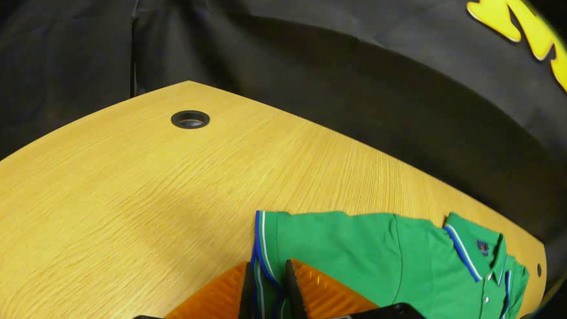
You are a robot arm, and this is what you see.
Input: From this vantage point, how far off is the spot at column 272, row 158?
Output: I'd say 22.0 cm.
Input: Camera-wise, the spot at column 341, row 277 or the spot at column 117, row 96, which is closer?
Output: The spot at column 341, row 277 is closest.
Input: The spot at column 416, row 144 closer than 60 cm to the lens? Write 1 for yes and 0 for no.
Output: 1
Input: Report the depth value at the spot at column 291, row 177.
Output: The spot at column 291, row 177 sits about 20.5 cm away.
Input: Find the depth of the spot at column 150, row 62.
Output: About 39.3 cm from the camera.
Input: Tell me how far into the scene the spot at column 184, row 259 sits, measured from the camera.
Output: Depth: 11.0 cm.
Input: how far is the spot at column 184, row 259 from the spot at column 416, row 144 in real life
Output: That's roughly 39.6 cm.
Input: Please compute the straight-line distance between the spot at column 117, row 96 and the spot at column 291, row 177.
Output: That's roughly 55.4 cm.
